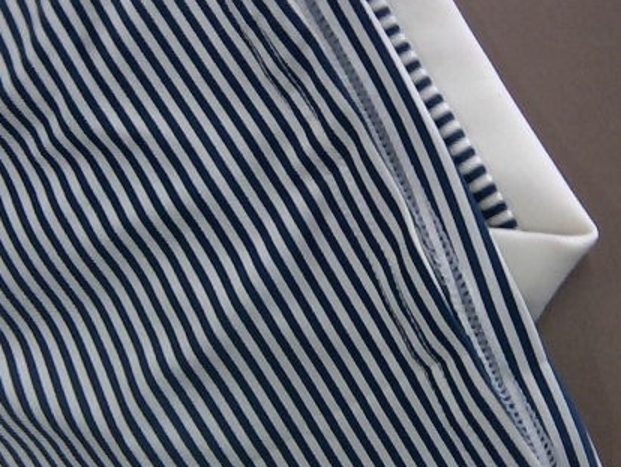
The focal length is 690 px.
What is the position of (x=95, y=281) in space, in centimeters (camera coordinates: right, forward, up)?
(-7.1, 22.8, -1.6)

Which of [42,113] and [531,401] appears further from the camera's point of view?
[42,113]

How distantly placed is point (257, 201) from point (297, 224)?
0.01 meters

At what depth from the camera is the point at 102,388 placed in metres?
0.22

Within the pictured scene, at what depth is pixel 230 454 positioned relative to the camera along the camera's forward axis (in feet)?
0.72

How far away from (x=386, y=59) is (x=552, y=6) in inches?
2.13

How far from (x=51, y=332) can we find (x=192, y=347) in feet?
0.16

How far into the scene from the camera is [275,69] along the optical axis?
22.0 centimetres

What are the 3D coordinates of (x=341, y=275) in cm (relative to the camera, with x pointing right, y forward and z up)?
(1.0, 21.4, -1.3)

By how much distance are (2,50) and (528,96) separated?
170 mm

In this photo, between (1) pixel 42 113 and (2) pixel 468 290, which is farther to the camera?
(1) pixel 42 113

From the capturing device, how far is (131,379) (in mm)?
223

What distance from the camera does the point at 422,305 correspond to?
0.21 meters

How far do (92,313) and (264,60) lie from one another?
0.10m

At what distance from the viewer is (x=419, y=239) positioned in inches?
8.21

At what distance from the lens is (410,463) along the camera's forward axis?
0.701 ft

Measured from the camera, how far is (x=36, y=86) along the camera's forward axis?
0.750 ft

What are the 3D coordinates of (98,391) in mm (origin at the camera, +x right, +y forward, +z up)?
(-69, 224, -51)

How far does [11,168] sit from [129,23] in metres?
0.06

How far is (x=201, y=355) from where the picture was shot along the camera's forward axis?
0.22 m
